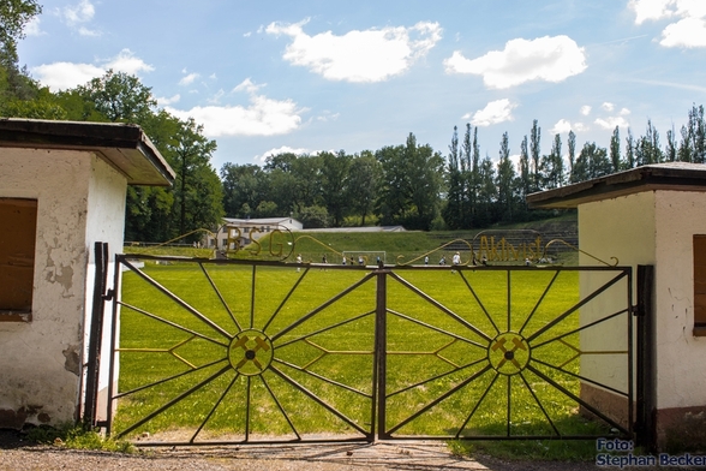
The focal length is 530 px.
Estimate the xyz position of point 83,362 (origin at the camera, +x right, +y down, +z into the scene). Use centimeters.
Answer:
(-253, 119, 495)

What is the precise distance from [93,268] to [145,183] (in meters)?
2.09

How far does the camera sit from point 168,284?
22892mm

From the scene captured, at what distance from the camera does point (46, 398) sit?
4904 millimetres

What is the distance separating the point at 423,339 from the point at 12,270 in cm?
839

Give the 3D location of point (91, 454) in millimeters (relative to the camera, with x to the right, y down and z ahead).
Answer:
(-2273, 1908, 4584)

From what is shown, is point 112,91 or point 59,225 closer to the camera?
point 59,225

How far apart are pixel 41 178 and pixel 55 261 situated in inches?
31.1

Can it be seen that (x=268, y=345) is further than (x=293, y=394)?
No

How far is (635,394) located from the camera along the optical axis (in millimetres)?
5525

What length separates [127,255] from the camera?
5.05 m

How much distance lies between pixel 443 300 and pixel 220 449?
1400cm

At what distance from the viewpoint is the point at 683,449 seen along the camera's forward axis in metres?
5.33

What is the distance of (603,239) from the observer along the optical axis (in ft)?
20.7

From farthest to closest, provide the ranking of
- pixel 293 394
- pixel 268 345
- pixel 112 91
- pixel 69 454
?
1. pixel 112 91
2. pixel 293 394
3. pixel 268 345
4. pixel 69 454

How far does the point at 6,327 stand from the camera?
4904 millimetres

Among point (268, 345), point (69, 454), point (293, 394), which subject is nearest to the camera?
point (69, 454)

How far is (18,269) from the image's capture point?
5045mm

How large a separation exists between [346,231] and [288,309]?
2474 inches

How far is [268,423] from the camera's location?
6128 millimetres

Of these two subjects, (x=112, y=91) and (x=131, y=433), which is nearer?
(x=131, y=433)

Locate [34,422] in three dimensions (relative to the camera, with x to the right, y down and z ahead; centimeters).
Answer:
(-296, 174, 490)

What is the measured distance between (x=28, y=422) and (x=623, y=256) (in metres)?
6.30
